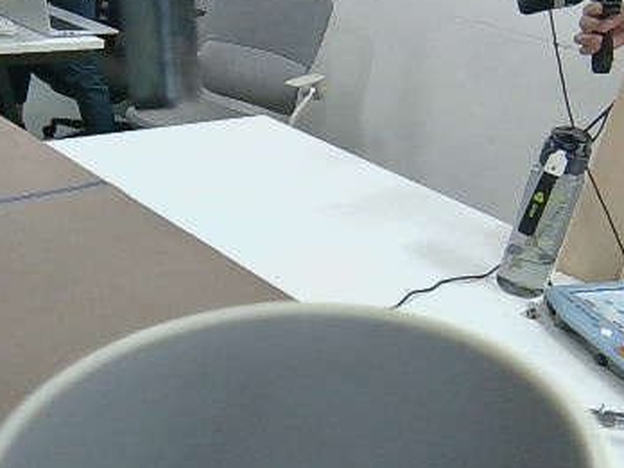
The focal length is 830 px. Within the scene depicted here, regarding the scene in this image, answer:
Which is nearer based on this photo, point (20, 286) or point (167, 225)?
point (20, 286)

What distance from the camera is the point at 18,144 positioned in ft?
3.707

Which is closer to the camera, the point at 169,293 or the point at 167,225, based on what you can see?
the point at 169,293

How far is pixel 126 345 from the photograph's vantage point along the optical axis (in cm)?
19.3

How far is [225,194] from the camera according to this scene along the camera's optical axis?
1.370m

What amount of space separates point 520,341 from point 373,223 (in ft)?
1.190

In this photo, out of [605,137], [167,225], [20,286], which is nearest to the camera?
[20,286]

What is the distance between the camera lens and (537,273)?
120.7 cm

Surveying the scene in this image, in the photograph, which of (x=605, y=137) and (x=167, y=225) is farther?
(x=605, y=137)

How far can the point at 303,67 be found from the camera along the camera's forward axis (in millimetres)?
2851

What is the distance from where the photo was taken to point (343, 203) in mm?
1433

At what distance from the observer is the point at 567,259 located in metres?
1.314

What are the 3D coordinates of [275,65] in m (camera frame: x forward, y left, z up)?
(2.828, 0.127, 0.568)

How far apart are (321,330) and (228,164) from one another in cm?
132.4

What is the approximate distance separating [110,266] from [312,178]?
70.9 cm

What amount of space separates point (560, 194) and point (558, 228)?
57 millimetres

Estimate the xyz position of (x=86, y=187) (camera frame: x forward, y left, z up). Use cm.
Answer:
(103.5, 28.6, 6.0)

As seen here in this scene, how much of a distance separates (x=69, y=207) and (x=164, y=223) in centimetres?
11.6

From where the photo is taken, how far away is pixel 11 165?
1057mm

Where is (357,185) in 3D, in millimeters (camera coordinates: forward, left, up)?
(1521, -81, 87)

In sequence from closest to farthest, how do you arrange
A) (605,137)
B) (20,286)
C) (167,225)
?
(20,286), (167,225), (605,137)

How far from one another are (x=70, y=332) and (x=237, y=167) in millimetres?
800

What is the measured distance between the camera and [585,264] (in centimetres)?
129.8
